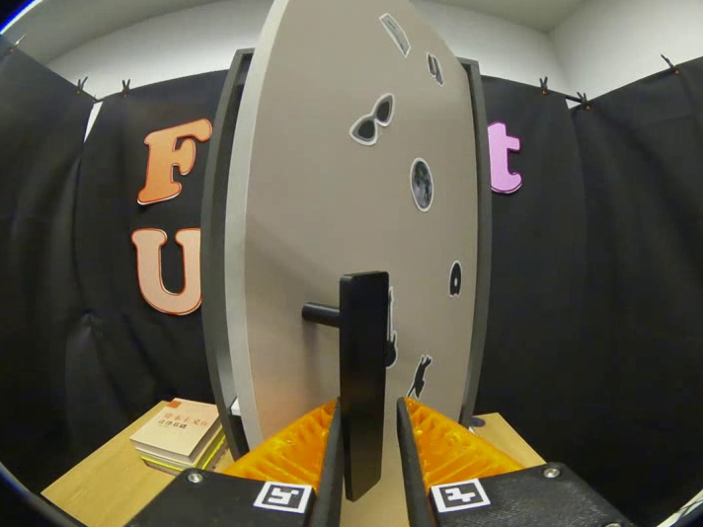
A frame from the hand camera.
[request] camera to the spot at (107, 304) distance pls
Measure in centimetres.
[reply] 85.1 cm.
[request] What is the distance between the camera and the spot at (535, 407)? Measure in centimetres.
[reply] 91.3 cm.
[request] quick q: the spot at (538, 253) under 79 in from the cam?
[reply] Yes.
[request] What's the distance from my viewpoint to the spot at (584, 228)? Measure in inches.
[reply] 34.5 in.
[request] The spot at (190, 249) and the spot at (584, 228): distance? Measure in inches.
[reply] 48.9 in.
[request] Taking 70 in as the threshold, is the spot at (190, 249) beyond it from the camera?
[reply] No.
